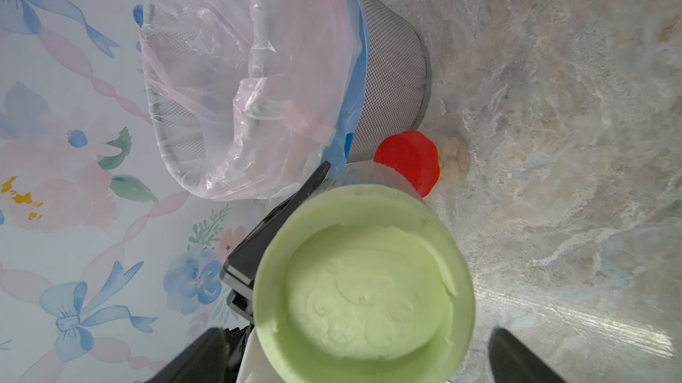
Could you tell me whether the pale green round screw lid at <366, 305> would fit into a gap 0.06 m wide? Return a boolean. false
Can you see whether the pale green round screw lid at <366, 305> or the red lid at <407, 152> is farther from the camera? the red lid
